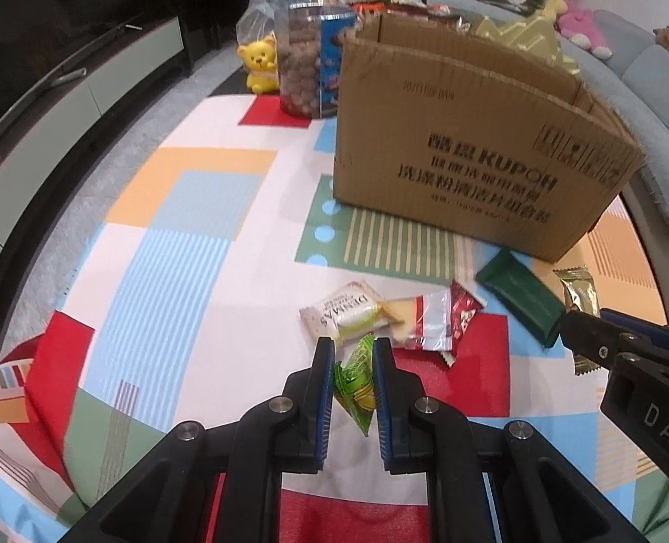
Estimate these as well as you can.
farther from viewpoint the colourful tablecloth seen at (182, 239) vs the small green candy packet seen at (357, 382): colourful tablecloth
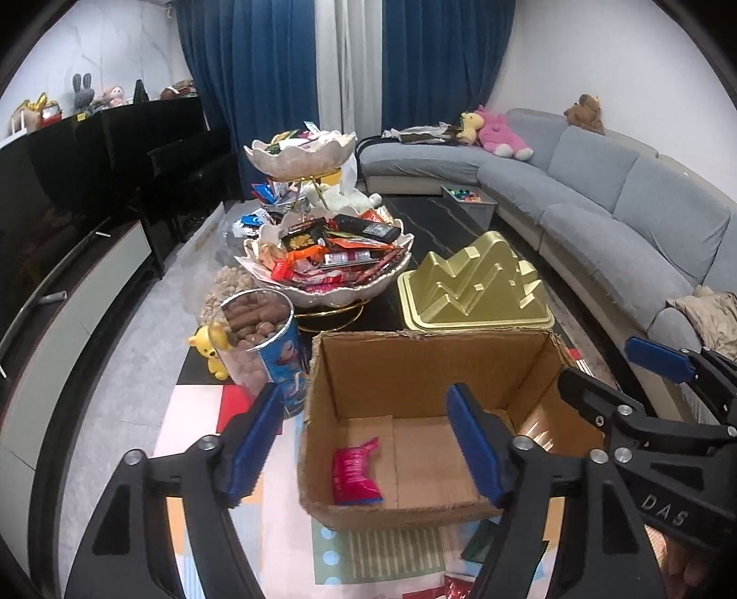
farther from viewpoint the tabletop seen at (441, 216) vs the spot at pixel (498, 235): tabletop seen at (441, 216)
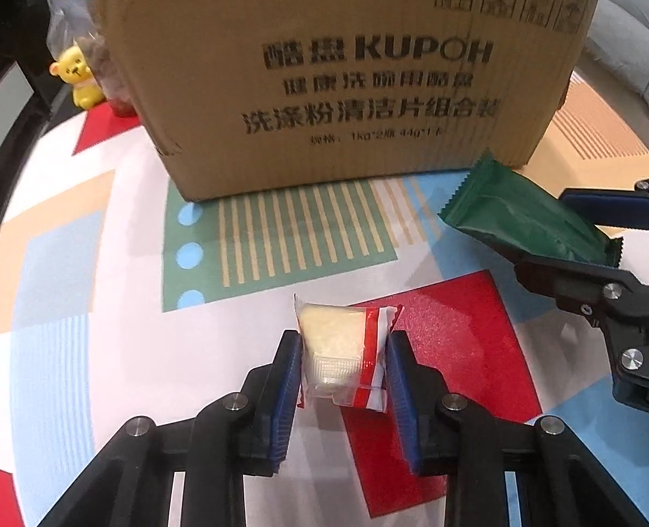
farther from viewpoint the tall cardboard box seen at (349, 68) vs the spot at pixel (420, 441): tall cardboard box seen at (349, 68)
